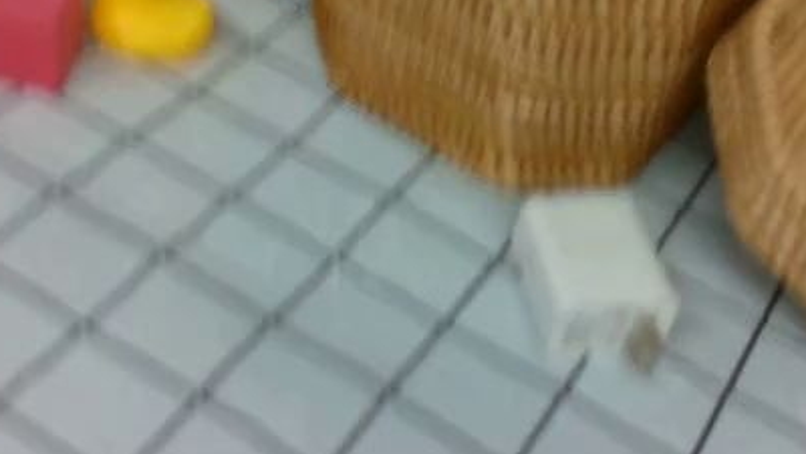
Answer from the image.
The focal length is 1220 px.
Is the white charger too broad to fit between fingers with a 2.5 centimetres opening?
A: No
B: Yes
B
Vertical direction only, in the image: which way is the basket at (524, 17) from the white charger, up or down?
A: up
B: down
A
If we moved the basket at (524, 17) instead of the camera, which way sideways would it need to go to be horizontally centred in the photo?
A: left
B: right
A
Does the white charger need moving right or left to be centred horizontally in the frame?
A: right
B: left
B
